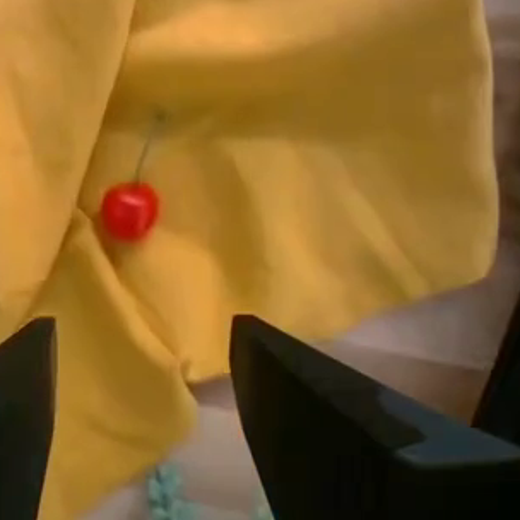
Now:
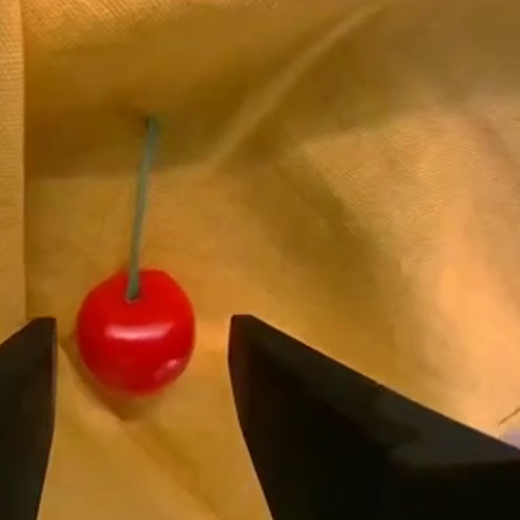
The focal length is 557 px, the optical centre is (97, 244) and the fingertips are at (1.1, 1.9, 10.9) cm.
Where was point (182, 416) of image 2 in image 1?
[144, 272]
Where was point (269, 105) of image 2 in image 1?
[215, 119]
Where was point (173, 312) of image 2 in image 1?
[151, 200]
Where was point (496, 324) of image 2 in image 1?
[307, 260]
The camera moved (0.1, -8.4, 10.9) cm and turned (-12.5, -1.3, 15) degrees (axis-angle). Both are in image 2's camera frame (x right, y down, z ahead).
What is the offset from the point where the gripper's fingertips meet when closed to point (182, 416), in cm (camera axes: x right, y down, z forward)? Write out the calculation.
In image 1: (144, 272)
Lens distortion: small
Without the rotation = (144, 272) rotated by (12.5, 1.3, -15) degrees = (147, 136)
Shift in y = 136 - 416 = -280 px
Pixels from centre = 136 - 244 = -108 px
Depth = (focal length × move down - pixels from centre × move ahead) / shift = (557 × (-8.4) - (-108) × 10.9) / (-280) = (-4678.8 - (-1177.2)) / (-280) = -3501.6 / (-280) = 12.5 cm
Right of the camera = (x - centre x) × depth / focal length = (182 - 97) × 12.5 / 557 = 1.9 cm
Down from the camera = (y - centre y) × depth / focal length = (416 - 244) × 12.5 / 557 = 3.9 cm
From the fingertips = (right, down, depth) - fingertips = (1.9, 3.9, 12.5) - (1.1, 1.9, 10.9) = (0.8, 2.0, 1.6) cm
If I closed now, would that point be between the fingertips? no
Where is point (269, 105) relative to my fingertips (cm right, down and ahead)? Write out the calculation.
In image 1: (215, 119)
Lens distortion: small
Without the rotation = (215, 119) rotated by (12.5, 1.3, -15) degrees = (182, -49)
Shift in y = -49 - 105 = -154 px
Pixels from centre = -49 - 244 = -293 px
Depth = (focal length × move down - pixels from centre × move ahead) / shift = (557 × (-8.4) - (-293) × 10.9) / (-154) = (-4678.8 - (-3193.7)) / (-154) = -1485.1 / (-154) = 9.6 cm
Right of the camera = (x - centre x) × depth / focal length = (269 - 97) × 9.6 / 557 = 3.0 cm
Down from the camera = (y - centre y) × depth / focal length = (105 - 244) × 9.6 / 557 = -2.4 cm
From the fingertips = (right, down, depth) - fingertips = (3.0, -2.4, 9.6) - (1.1, 1.9, 10.9) = (1.9, -4.3, -1.3) cm
If I closed now, would that point be between the fingertips? no
